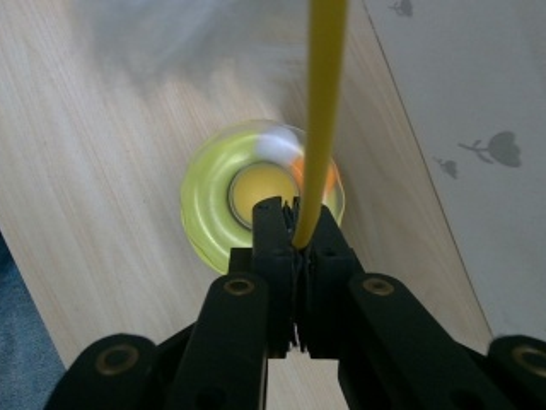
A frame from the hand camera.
How far does the camera sit from the spot at pixel <263, 28> in mm?
249
I need to know: is the spot at pixel <446, 263> nearer the camera than the spot at pixel <526, 62> is? Reply YES or NO.
NO.
Not the pixel distance, the real one: how far is the spot at pixel <458, 193> from the spot at pixel <263, 28> in mm?
165
